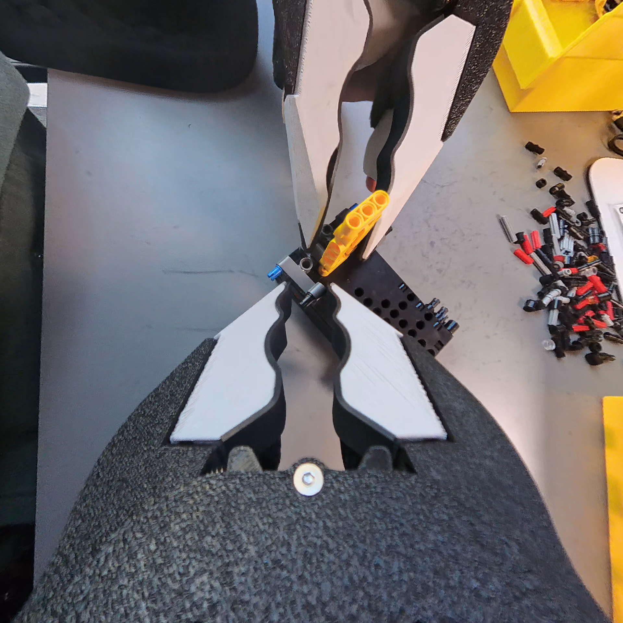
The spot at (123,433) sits 6.4 centimetres from the camera.
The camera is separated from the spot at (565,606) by 4.0 centimetres.
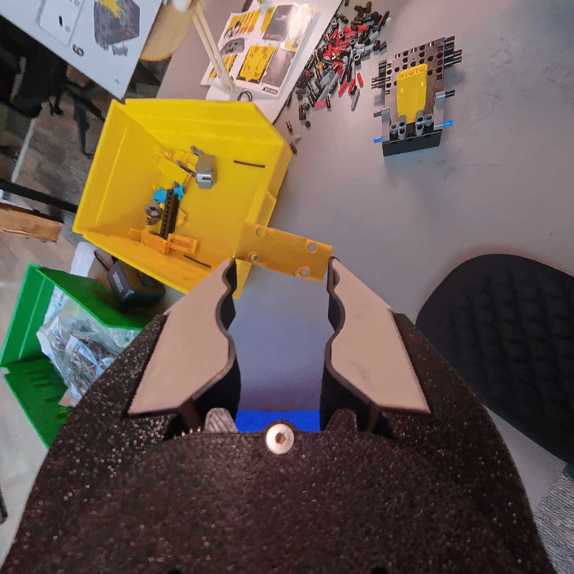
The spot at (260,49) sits 36.8 centimetres from the camera.
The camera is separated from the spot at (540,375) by 19.6 centimetres.
